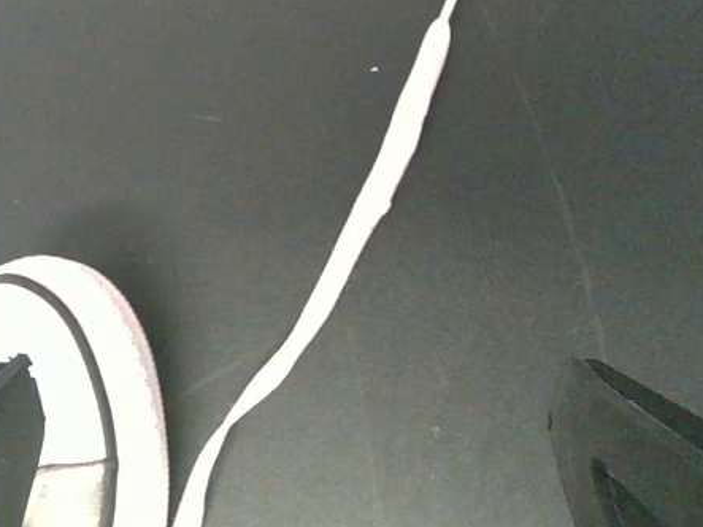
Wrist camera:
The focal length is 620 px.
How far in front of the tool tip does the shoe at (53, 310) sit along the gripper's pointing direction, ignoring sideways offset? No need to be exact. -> Looks like 83 mm.
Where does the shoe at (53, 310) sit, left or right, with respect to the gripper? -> That's left.
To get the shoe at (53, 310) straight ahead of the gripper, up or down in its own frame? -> Go down.
